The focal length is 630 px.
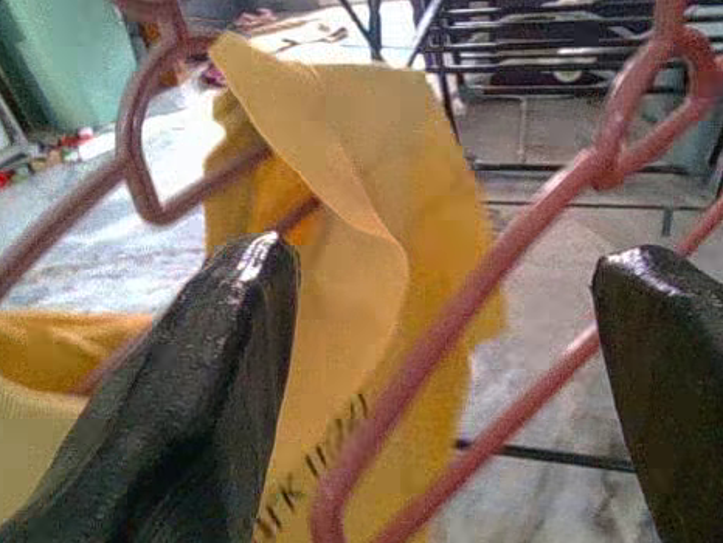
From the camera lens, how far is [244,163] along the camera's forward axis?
26.2 cm

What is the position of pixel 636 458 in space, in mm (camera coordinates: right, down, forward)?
(39, 26, 89)

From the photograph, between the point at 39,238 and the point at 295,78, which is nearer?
the point at 39,238

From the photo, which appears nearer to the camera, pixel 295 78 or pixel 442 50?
pixel 295 78

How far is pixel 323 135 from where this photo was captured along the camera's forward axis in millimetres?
264

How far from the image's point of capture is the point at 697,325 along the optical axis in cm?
7.3

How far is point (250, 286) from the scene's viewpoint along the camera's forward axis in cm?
7.9

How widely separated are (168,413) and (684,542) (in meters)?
0.06

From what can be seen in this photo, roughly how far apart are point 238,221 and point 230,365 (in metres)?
0.21

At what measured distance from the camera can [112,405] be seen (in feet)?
0.21

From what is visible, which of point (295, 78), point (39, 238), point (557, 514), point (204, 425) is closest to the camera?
point (204, 425)

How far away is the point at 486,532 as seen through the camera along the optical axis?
867 mm

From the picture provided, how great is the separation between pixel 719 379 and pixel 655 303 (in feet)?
0.06

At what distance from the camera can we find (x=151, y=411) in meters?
0.06

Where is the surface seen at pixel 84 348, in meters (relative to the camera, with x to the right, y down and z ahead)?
(-0.100, 0.028, 0.231)

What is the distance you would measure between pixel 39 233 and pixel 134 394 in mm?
172

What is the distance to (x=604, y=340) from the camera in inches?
4.05

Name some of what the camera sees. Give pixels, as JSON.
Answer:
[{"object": "bare pink hanger", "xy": [562, 207]}]
